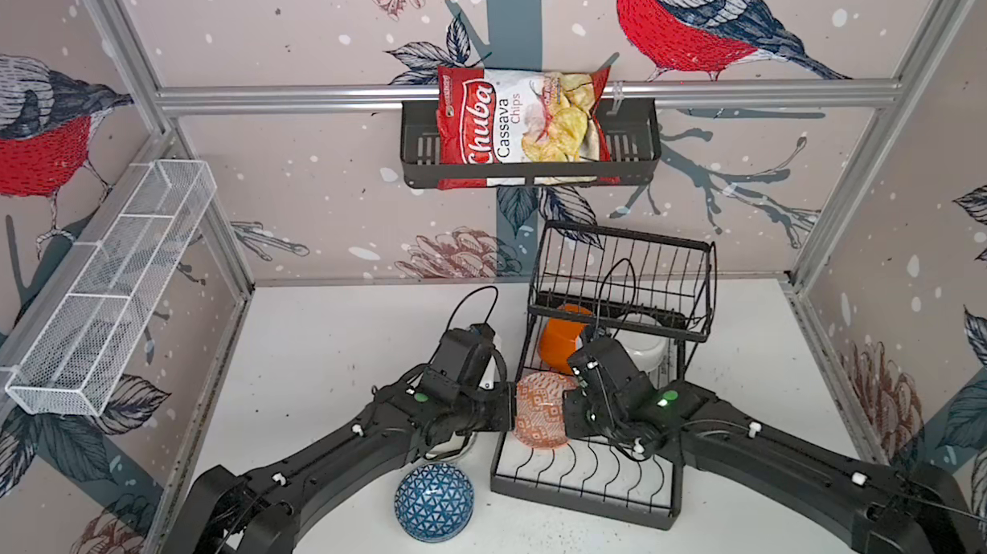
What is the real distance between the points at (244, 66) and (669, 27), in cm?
66.6
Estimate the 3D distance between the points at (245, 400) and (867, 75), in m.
1.191
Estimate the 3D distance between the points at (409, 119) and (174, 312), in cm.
53.2
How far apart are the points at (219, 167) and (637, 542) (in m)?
0.969
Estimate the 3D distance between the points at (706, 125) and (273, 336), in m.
0.900
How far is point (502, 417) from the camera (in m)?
0.773
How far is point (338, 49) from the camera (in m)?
0.913
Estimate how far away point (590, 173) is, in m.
0.903
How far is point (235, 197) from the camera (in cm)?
111.5
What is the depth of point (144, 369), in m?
0.957
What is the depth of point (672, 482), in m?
0.915
